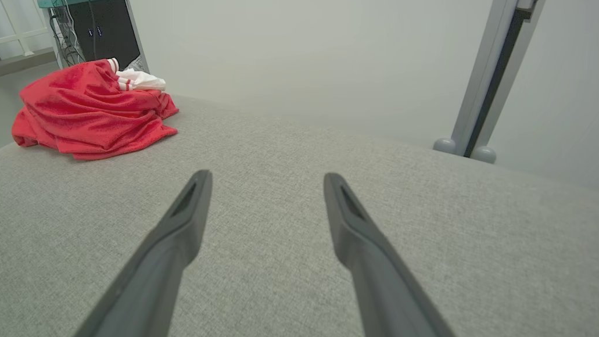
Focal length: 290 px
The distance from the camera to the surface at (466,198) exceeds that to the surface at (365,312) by 20.6 cm.
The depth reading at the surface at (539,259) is 21.8 cm.
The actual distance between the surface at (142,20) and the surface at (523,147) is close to 110.0 cm.
